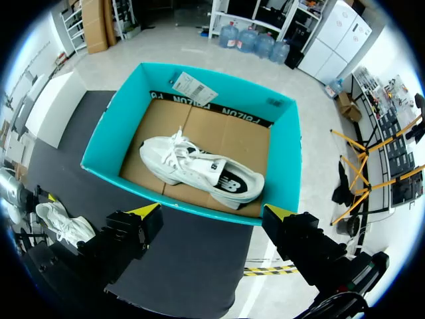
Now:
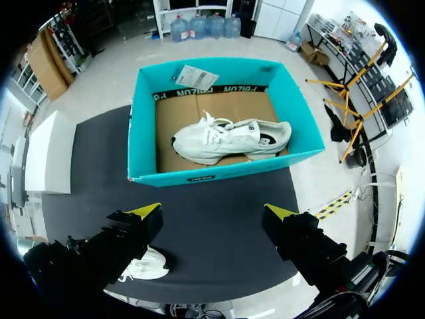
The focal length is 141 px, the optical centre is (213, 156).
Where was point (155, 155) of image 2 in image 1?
[127, 151]
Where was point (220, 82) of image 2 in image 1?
[218, 101]
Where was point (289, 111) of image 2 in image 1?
[280, 160]
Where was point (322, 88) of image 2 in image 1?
[343, 144]
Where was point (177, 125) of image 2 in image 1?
[156, 131]
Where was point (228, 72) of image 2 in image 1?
[231, 94]
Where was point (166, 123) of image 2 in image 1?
[149, 125]
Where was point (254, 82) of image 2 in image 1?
[259, 113]
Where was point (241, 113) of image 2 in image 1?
[228, 143]
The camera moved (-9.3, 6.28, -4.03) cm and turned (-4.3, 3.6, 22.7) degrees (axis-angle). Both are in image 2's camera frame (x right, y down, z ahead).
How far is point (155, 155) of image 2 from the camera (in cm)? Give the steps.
Same point in image 1: (127, 151)
Lens distortion: too large to triangulate
Depth ≈ 36.5 cm
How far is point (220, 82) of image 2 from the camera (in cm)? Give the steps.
Same point in image 1: (218, 101)
Lens distortion: too large to triangulate
Depth ≈ 39.1 cm
